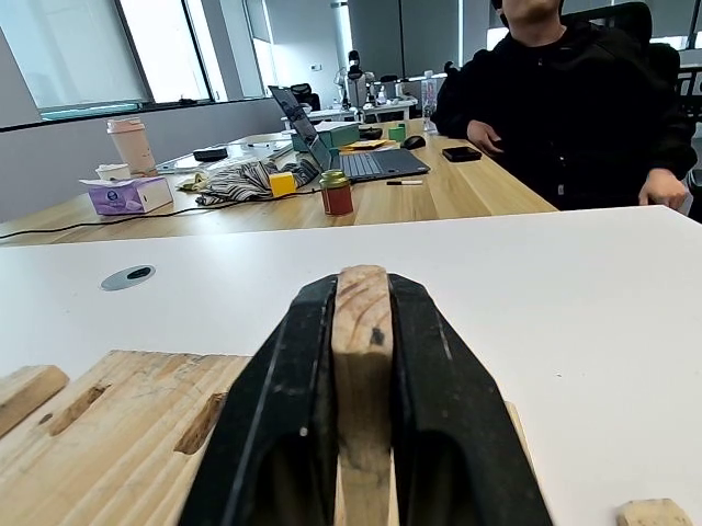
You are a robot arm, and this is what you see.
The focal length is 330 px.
Compute the depth of the bar at pixel 363,363 in camera coordinates.
[A] 41 millimetres [B] 64 millimetres
[B]
Check if the point at 91,322 is closer to camera than the point at 548,477.
[A] No [B] Yes
[A]
Check whether the point at 212,359 lies at a greater depth than the point at 654,214.
[A] No [B] Yes
[A]
Guess how far the point at 351,233 is from the lens.
[A] 275 millimetres [B] 458 millimetres
[B]
If I'm looking through this camera, how far away is the point at 398,293?
[A] 185 millimetres [B] 286 millimetres [C] 77 millimetres [D] 120 millimetres
[C]
